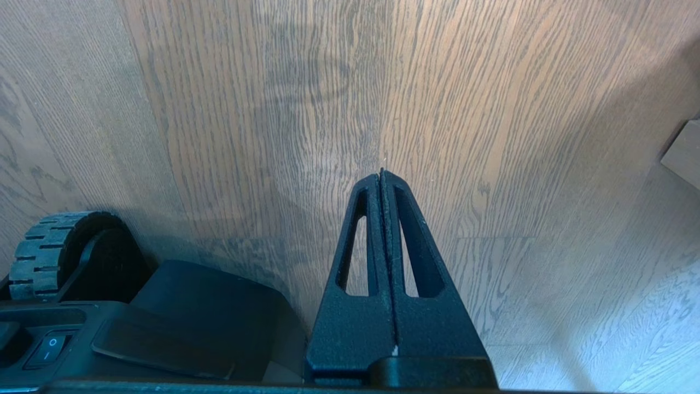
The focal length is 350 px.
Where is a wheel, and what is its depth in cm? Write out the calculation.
Location: (50, 249)
Edges: (36, 224), (74, 268)
Size in pixels = √((74 − 36)² + (268 − 224)²) = 58 px
Actual size ≈ 6.6 cm
Distance = focal length × actual size / size in pixels = 350 × 6.6 / 58 = 39.8 cm
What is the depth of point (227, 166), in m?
0.433
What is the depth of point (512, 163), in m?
0.445
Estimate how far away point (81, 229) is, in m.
0.402
